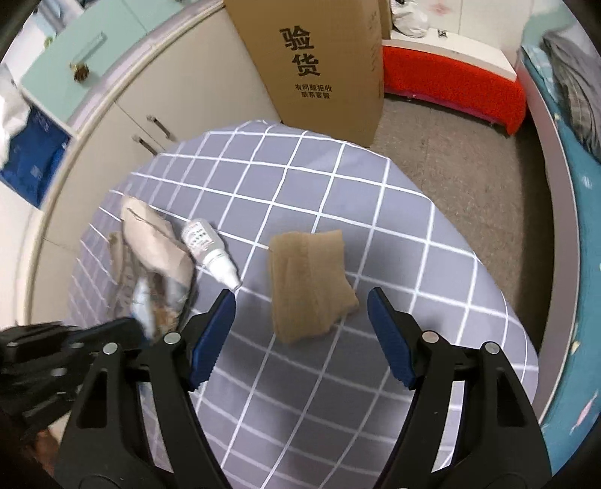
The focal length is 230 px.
depth margin the cardboard box at x=319, y=68 over the tan folded cloth at x=308, y=278 = 544 mm
real distance the tan folded cloth at x=308, y=278 to the small white bottle at x=210, y=252 = 71 mm
the small white bottle at x=210, y=252 z-depth = 152 mm
depth of the point at x=262, y=341 = 141 mm
distance the point at x=378, y=310 to the cardboard box at x=319, y=68 = 848 mm
farther from lens, the grey checked counter at x=338, y=196 or the point at x=300, y=138 = the point at x=300, y=138
depth separation the point at x=341, y=394 to the point at x=273, y=38 = 471 mm
